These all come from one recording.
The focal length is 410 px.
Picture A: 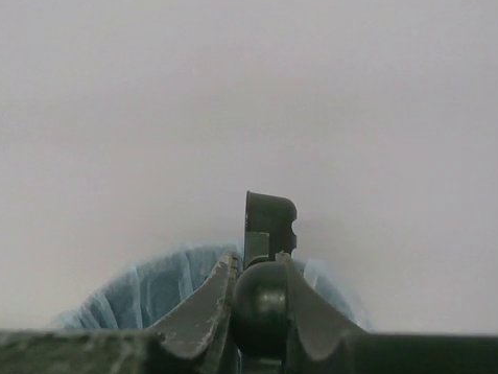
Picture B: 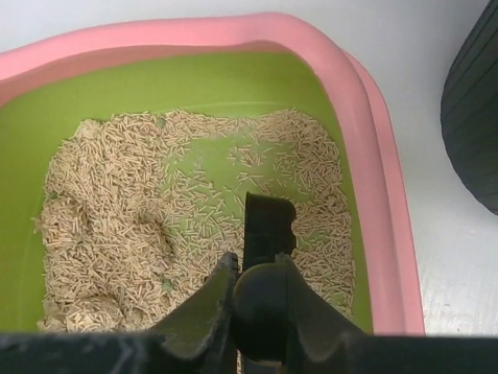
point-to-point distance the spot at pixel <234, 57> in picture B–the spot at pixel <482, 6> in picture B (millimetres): 208
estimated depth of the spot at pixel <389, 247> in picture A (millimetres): 440
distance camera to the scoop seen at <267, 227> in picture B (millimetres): 201
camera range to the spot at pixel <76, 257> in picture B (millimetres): 310
